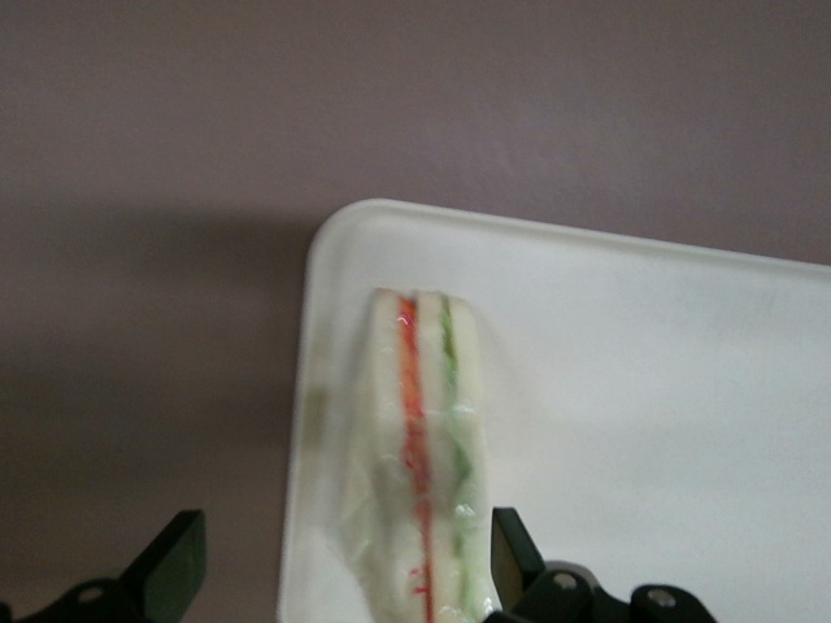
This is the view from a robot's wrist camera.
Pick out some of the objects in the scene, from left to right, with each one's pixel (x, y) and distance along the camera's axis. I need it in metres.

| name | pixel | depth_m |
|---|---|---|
| wrapped sandwich | [414, 522] | 0.195 |
| white plastic tray | [657, 412] | 0.271 |

